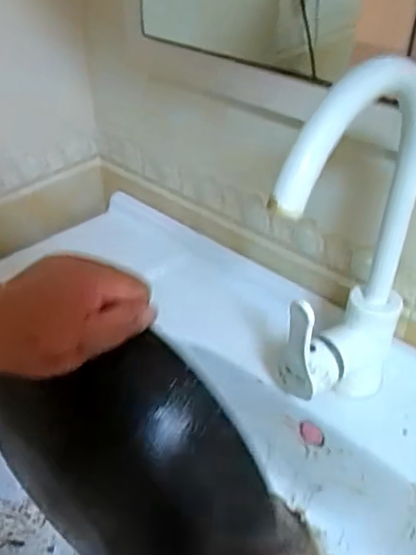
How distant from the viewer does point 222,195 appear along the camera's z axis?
0.709 m

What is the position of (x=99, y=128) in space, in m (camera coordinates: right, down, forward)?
(-0.150, -0.203, 0.789)

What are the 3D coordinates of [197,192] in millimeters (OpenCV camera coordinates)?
(-14, -107, 738)

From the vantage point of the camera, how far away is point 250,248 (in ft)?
2.305

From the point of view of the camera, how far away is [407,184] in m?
0.443

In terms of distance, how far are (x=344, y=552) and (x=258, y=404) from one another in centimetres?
17.1

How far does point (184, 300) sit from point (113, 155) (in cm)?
23.4

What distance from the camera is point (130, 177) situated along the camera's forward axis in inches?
31.71

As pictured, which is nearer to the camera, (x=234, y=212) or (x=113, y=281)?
(x=113, y=281)

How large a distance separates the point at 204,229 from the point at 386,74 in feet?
1.416

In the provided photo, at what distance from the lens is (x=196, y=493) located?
0.443 m

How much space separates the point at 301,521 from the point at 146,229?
16.36 inches

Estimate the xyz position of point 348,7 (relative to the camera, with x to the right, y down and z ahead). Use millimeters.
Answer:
(284, -546, 1225)

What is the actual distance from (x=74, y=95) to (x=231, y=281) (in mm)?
319

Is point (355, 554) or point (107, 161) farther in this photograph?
point (107, 161)

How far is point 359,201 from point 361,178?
24mm

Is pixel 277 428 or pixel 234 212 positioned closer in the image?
pixel 277 428

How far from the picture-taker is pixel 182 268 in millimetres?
745

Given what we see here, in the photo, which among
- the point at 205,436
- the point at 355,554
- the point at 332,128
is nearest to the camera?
the point at 332,128

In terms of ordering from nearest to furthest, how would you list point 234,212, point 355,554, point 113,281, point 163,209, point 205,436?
1. point 113,281
2. point 205,436
3. point 355,554
4. point 234,212
5. point 163,209

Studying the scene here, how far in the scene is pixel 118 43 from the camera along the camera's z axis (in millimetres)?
684

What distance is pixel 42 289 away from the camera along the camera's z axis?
14.32 inches

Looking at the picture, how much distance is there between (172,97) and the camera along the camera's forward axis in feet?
2.249
